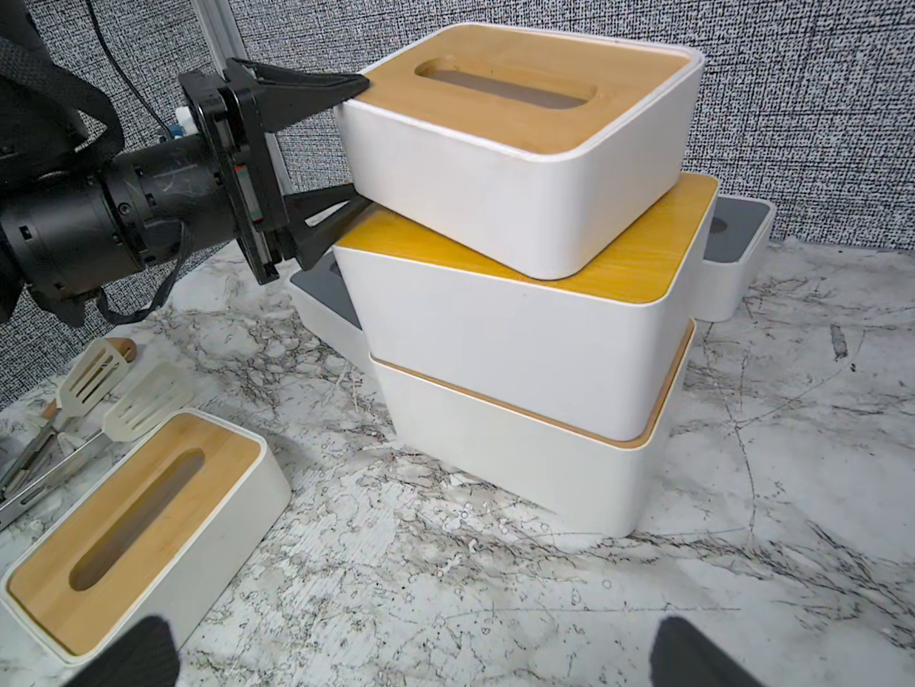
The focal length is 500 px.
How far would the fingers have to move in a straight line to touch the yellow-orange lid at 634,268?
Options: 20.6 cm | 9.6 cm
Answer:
20.6 cm
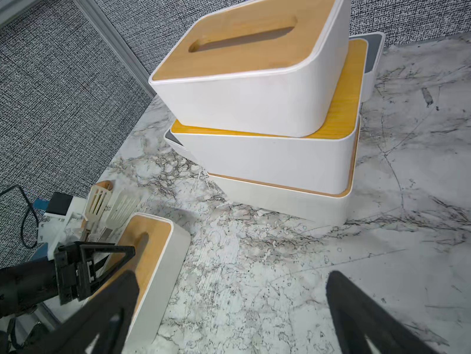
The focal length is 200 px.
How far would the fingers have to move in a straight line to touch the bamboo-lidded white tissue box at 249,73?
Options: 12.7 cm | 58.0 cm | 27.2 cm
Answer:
12.7 cm
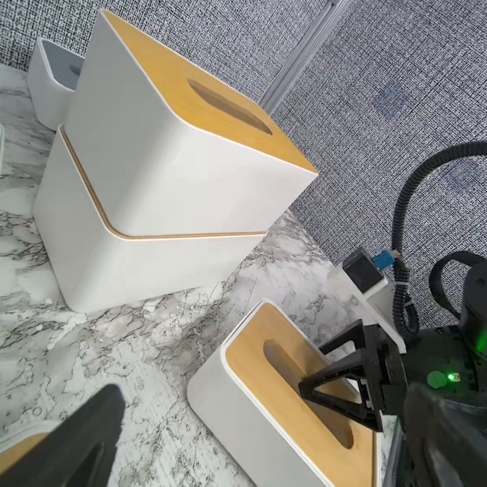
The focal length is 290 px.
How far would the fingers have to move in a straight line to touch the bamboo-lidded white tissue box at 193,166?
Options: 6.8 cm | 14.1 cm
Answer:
14.1 cm
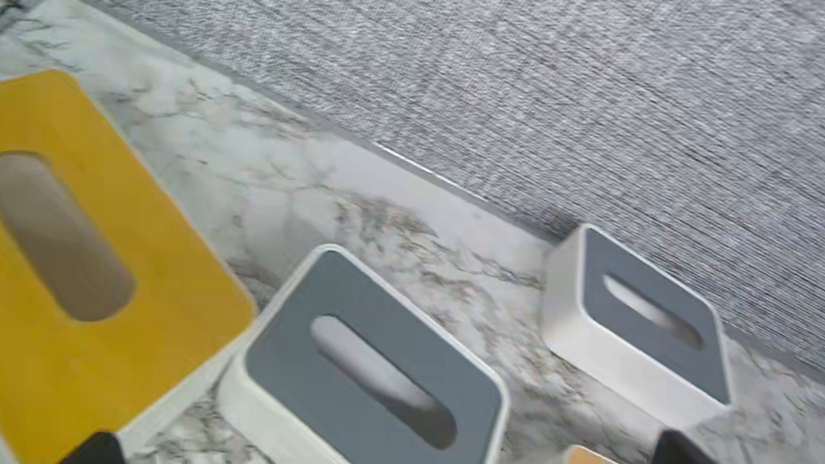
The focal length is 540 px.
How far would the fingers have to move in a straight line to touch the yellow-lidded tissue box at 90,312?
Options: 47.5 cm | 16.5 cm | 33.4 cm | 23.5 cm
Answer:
23.5 cm
